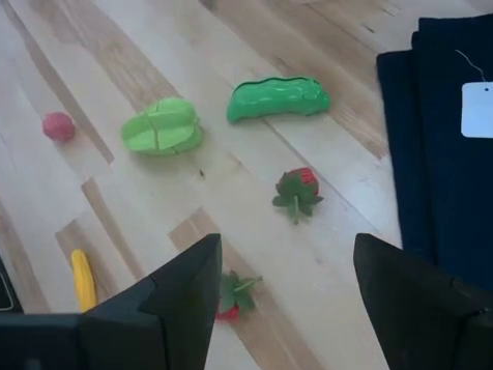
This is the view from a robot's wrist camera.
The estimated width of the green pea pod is 3 centimeters.
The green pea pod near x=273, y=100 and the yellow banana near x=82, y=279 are 22 centimeters apart.
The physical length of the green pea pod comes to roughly 9 centimeters.
